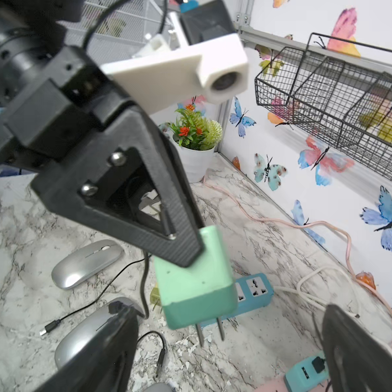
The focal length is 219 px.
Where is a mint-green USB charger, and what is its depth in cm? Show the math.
Pixel: (198, 282)
Endpoints: (159, 288), (231, 268)
Size in pixels = sqrt((231 - 159)^2 + (288 - 268)^2) = 75 px
Physical size ≈ 3.9 cm
Depth = focal length * physical size / size in pixels = 219 * 3.9 / 75 = 11.4 cm
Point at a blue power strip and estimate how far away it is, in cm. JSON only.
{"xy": [251, 292], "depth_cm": 40.7}
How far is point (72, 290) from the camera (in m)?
0.37
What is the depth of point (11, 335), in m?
0.30
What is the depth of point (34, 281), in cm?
36.3
